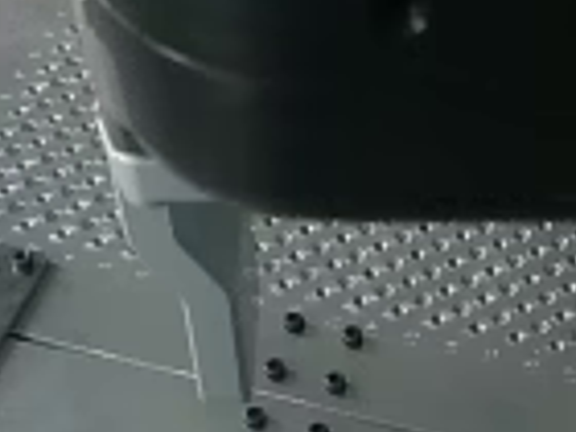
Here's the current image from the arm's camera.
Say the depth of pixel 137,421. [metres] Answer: 0.570 m
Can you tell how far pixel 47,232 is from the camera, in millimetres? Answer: 657 mm
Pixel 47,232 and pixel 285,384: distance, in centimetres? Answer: 16.0 cm
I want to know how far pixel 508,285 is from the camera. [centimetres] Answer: 62.8 cm
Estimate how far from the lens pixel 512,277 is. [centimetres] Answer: 63.1 cm
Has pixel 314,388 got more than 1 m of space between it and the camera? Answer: no
